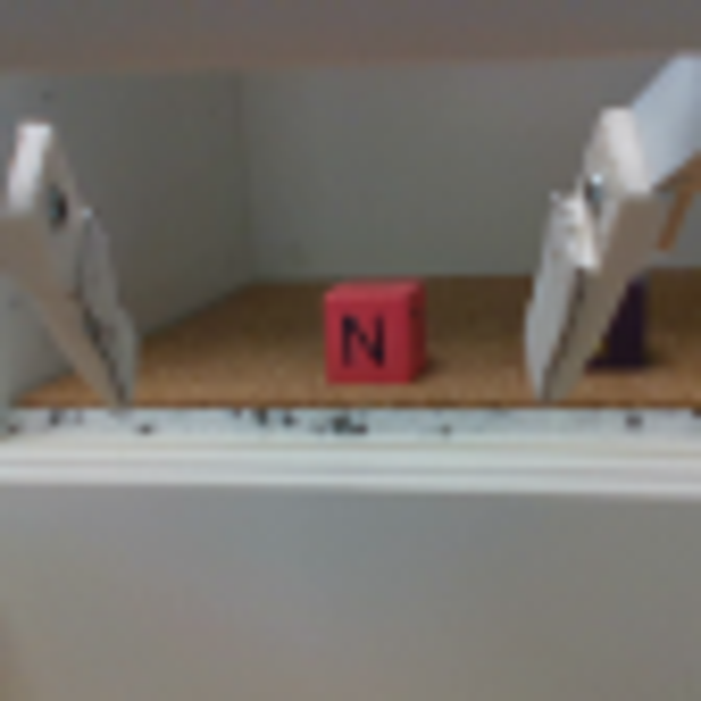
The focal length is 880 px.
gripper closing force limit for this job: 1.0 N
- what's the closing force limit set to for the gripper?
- the gripper's closing force limit is 1.0 N.
- Depth to the red block @ <371, 329>, please. (in metres) No need to be exact. Tell me briefly.
- About 0.34 m.
- From the camera, how far is the spot at pixel <379, 154>, in metres? No need to be exact. Tell me briefly.
- I'd say 0.60 m.
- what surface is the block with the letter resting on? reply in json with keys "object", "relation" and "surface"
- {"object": "lettered block", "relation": "on", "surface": "brown shelf surface"}
- What depth does the camera see the spot at pixel <337, 563> at, in metres? No need to be exact. Tell me briefly.
- Around 0.29 m.
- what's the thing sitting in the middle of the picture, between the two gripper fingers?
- a red block with an n on it
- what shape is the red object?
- a cube
